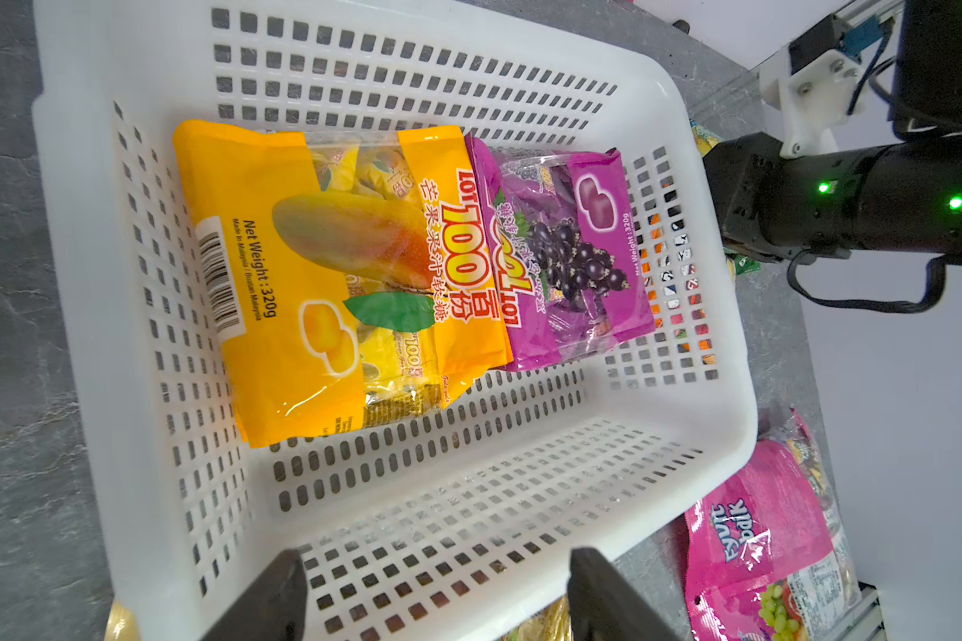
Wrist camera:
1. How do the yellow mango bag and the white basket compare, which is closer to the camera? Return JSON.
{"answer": "yellow mango bag"}
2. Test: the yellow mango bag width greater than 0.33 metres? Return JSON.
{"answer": false}
